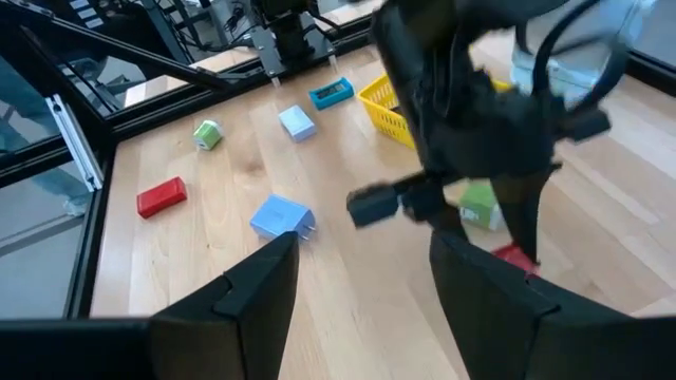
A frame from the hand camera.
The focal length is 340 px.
Q: Asked which side of the blue plug block located at (282, 216) the red block located at (167, 194) is on, which answer would be the truth, left or right? Return JSON.
A: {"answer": "left"}
Q: To close the gap between the red block located at (167, 194) and the blue plug block located at (282, 216) by moving only the red block located at (167, 194), which way should the arm slide it in the image, left or right? Return JSON.
A: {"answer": "right"}
